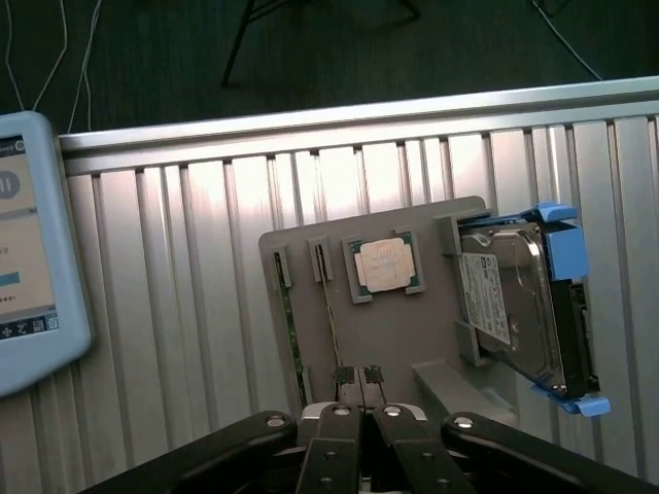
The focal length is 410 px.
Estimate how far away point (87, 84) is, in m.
1.187
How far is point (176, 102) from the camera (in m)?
1.181
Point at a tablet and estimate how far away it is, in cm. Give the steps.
Position in the image: (26, 258)
Endpoints: (46, 118), (46, 376)
Size in pixels = 376 - 118 = 258 px
True size ~ 21.6 cm
Distance = focal length * true size / size in pixels = 410 * 21.6 / 258 = 34.3 cm
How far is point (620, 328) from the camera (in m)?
0.381
